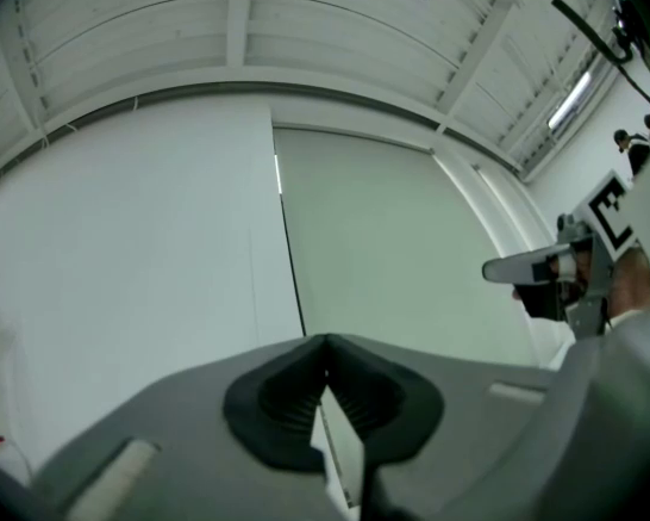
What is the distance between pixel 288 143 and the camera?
101.9cm

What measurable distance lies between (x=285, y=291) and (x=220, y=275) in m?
0.177

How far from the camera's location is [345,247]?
73.7 cm

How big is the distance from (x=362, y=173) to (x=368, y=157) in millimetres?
250

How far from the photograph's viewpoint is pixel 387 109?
4.533ft

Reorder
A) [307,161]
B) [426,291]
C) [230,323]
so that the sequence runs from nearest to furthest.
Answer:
[230,323]
[426,291]
[307,161]

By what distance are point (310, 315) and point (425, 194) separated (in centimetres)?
114.8

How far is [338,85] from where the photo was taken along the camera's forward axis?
1.029 meters

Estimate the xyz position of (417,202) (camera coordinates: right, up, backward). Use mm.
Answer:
(600, 370, -1060)

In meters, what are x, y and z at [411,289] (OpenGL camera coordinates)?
(0.367, -0.124, -0.728)

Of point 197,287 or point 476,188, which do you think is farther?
point 476,188

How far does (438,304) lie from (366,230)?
472mm

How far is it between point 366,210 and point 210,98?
1370 mm

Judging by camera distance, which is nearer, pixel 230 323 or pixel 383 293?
pixel 230 323

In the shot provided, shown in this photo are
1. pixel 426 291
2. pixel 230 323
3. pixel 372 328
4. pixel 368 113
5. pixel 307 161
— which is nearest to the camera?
pixel 230 323

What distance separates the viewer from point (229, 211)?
513 mm

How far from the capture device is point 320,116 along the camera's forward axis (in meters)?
1.148

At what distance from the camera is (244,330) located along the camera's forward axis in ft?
1.305

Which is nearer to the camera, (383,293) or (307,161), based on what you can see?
(383,293)

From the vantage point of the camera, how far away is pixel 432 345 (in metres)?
0.631

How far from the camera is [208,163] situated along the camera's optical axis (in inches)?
22.62

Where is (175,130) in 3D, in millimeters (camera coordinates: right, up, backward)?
(-784, 675, -627)

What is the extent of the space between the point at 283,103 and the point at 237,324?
1.437 m
